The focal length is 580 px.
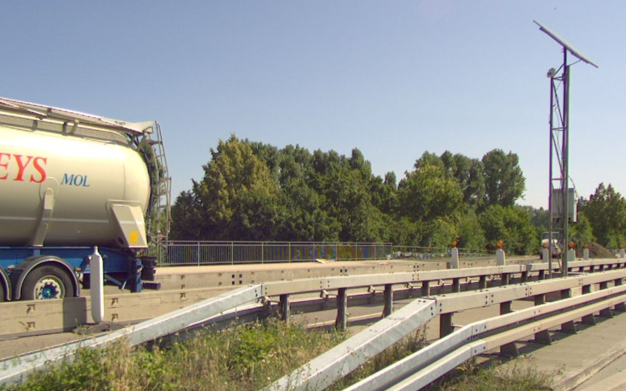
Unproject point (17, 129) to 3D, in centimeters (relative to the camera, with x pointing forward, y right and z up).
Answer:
(959, -514, 114)

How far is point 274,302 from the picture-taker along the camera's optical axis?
7.70 meters

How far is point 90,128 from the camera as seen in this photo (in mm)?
11071

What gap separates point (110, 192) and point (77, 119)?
1.47 meters

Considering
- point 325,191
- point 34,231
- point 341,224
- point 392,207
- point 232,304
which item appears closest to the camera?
point 232,304

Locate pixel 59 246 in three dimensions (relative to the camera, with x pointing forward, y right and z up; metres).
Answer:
(10.27, -4.74, -0.91)

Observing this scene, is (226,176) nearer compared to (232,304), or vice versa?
(232,304)

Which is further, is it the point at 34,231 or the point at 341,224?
the point at 341,224

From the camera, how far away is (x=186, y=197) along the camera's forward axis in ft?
160

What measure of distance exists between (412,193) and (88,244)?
45360mm

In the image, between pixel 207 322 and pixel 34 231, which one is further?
pixel 34 231

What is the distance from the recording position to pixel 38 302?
8.32 m

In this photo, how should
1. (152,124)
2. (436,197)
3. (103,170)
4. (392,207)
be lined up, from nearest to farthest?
(103,170) → (152,124) → (436,197) → (392,207)

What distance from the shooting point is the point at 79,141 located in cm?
1044

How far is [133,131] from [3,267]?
3.84 metres

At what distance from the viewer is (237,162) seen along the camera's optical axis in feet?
156

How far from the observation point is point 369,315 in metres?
10.5

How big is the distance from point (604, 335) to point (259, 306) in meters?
5.19

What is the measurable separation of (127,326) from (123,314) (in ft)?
0.70

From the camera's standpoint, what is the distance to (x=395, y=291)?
380 inches

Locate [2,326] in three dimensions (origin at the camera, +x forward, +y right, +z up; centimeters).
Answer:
(782, -453, -182)

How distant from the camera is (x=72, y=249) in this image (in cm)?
1055

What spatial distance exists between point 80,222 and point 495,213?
7948 cm
